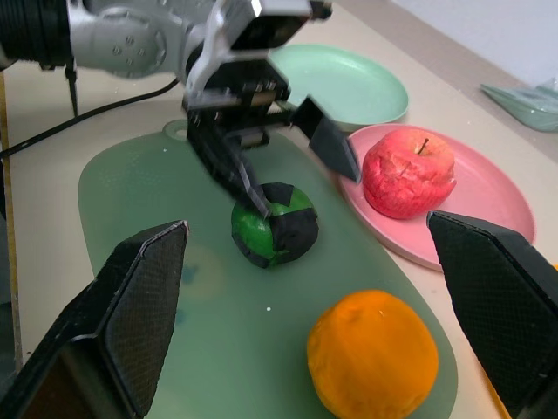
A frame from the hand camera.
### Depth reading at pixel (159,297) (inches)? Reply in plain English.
Pixel (159,297) has a depth from the camera of 3.1 in.

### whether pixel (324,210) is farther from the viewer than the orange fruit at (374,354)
Yes.

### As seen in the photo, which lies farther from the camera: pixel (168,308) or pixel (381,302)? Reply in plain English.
In terms of distance to the camera, between pixel (168,308) and pixel (381,302) the larger belongs to pixel (381,302).

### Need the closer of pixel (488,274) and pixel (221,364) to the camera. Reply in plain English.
In the comparison between pixel (488,274) and pixel (221,364), the closer to the camera is pixel (488,274).

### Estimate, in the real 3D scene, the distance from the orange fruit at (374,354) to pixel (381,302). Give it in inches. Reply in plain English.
Straight-line distance, the orange fruit at (374,354) to pixel (381,302): 1.3 in.

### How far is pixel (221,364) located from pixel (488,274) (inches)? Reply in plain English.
As the crow flies, pixel (221,364) to pixel (488,274) is 6.8 in.

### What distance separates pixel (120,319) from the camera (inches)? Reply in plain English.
Pixel (120,319) lies at roughly 2.4 in from the camera.

